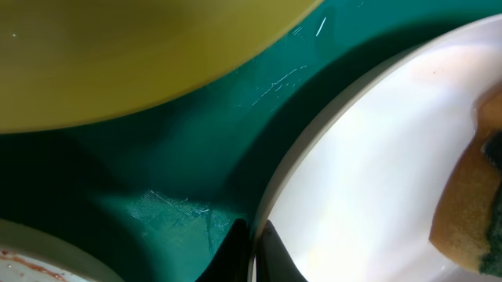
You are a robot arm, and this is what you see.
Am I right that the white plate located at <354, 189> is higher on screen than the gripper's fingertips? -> Yes.
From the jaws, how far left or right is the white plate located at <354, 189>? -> 4.6 cm right.
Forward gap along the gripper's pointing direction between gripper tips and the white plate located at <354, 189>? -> 2.0 cm.
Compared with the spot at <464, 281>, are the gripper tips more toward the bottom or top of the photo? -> Top.
